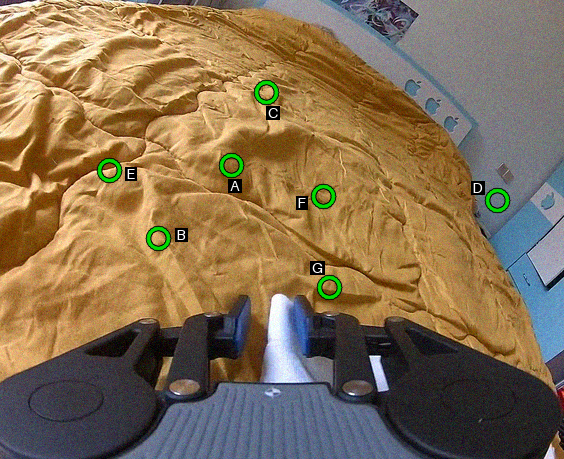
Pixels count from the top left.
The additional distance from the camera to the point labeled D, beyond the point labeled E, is 1644 mm.
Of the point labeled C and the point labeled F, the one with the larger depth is the point labeled C.
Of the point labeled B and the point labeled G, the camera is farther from the point labeled G.
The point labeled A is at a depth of 253 mm.
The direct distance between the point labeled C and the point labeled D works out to 2111 mm.
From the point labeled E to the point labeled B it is 66 mm.
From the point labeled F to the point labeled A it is 125 mm.
